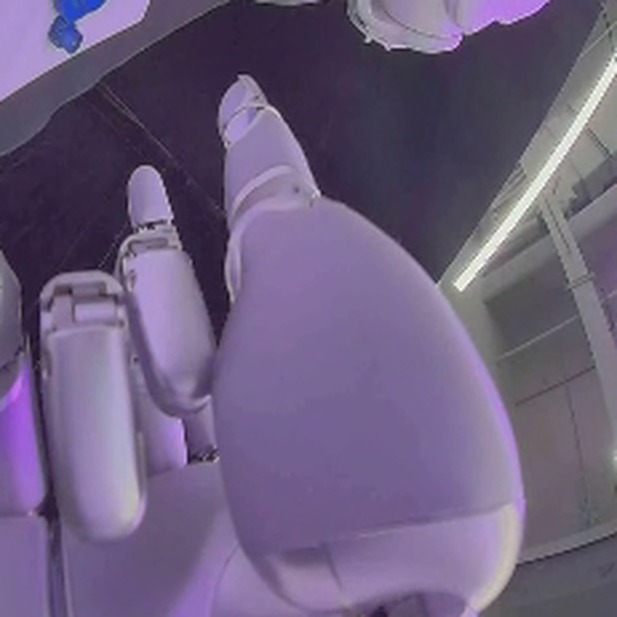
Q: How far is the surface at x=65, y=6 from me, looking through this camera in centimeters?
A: About 16.5 cm.
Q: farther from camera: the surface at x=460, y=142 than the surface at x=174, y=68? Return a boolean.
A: True
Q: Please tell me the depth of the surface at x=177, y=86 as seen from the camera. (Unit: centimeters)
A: About 79.9 cm.
